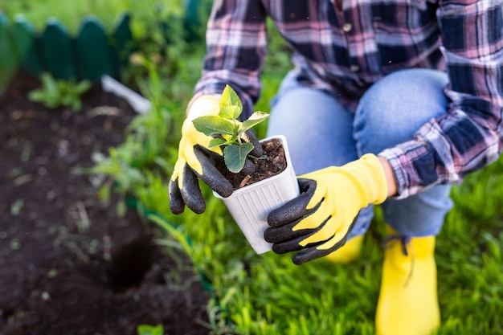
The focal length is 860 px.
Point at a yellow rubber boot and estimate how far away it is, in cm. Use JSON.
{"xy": [347, 251], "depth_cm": 160.0}
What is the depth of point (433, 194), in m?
1.47
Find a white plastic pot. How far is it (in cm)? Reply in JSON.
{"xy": [262, 202], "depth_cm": 124.6}
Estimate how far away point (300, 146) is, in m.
1.53
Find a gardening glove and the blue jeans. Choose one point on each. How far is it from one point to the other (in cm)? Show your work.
Gardening glove: at (325, 208), depth: about 126.0 cm
Blue jeans: at (366, 135), depth: about 145.0 cm
Offset in the image plane: about 14.3 cm
Depth offset = 145.0 - 126.0 = 19.0 cm
Straight-line distance = sqrt(offset in the image plane^2 + depth offset^2) = sqrt(14.3^2 + 19.0^2) = 23.8 cm
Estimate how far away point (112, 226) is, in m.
1.78
